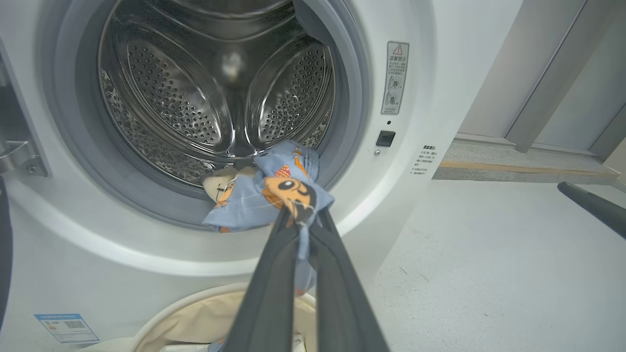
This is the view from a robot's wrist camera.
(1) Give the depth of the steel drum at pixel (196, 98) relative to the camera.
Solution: It's roughly 57.6cm from the lens.
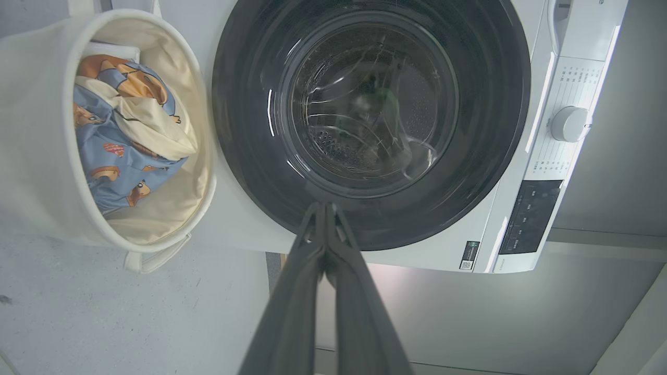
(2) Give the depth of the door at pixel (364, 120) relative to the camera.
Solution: It's roughly 45.9cm from the lens.
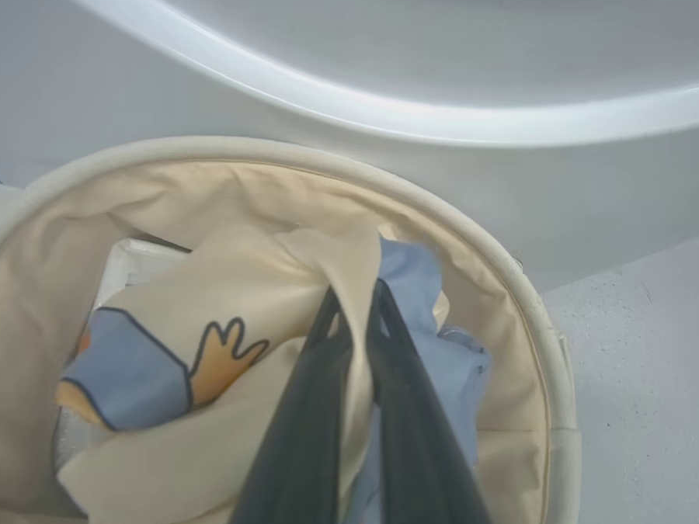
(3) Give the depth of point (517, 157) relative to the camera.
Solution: It's roughly 21.7cm from the lens.
